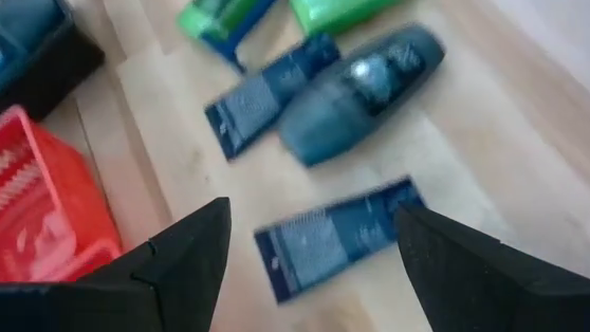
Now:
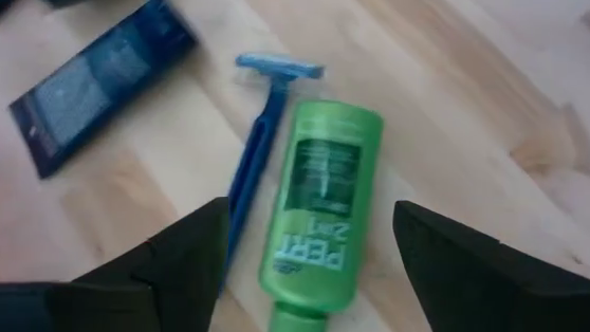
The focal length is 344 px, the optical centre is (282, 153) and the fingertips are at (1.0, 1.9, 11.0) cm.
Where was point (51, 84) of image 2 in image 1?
[295, 230]
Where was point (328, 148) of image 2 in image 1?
out of view
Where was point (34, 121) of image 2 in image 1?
[277, 254]
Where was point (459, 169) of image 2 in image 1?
out of view
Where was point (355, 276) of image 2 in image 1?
out of view
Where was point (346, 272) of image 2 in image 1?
out of view
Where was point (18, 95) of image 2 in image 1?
[261, 223]
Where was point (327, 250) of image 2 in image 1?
out of view
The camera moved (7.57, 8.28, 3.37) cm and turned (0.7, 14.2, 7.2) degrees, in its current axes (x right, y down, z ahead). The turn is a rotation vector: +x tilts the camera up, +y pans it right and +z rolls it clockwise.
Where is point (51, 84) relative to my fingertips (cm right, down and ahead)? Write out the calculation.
Same point in image 1: (295, 230)
Lens distortion: small
Corrected for the turn = (295, 230) rotated by (-0.7, -14.2, -7.2) degrees = (219, 239)
Parallax in x = 219 - 51 = 168 px
Pixels from centre = 219 - 282 = -63 px
Depth = (focal length * move right - pixels from centre * move ahead) / parallax = (344 * 7.57 - (-63) * 3.37) / 168 = (2604.08 - (-212.31)) / 168 = 2816.39 / 168 = 16.8 cm
Right of the camera ~ -11.5 cm
Down from the camera ~ -3.4 cm
From the fingertips = (right, down, depth) - fingertips = (-11.5, -3.4, 16.8) - (1.0, 1.9, 11.0) = (-12.5, -5.3, 5.8) cm
Between the fingers? no
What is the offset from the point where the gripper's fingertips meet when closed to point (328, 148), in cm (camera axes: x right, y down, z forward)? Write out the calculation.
Same point in image 1: out of view, so can't triangulate
Depth ~ 13.4 cm
Right of the camera = (x - centre x) * depth / focal length = (328 - 282) * 13.4 / 344 = 1.8 cm
Down from the camera = (y - centre y) * depth / focal length = (148 - 153) * 13.4 / 344 = -0.2 cm
From the fingertips = (right, down, depth) - fingertips = (1.8, -0.2, 13.4) - (1.0, 1.9, 11.0) = (0.8, -2.1, 2.4) cm
Between the fingers? no
